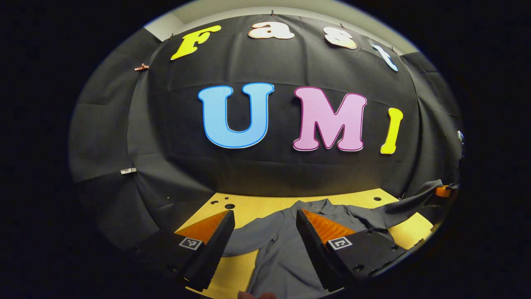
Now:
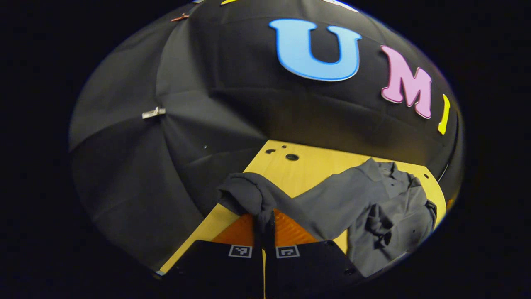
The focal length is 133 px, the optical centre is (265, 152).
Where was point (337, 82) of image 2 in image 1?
[249, 147]
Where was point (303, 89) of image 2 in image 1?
[227, 155]
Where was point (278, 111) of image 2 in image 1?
[214, 172]
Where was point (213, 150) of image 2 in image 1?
[174, 200]
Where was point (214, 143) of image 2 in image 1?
[173, 195]
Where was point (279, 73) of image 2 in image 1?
[208, 144]
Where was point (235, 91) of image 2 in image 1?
[182, 157]
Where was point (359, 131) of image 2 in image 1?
[283, 181]
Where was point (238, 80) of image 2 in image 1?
[183, 149]
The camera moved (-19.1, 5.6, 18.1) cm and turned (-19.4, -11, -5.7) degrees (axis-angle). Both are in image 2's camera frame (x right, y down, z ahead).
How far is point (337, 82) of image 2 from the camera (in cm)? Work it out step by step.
Same point in image 1: (249, 147)
Lens distortion: too large to triangulate
Estimated depth ~ 36.1 cm
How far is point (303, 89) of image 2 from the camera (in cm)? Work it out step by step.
Same point in image 1: (227, 155)
Lens distortion: too large to triangulate
Estimated depth ~ 41.9 cm
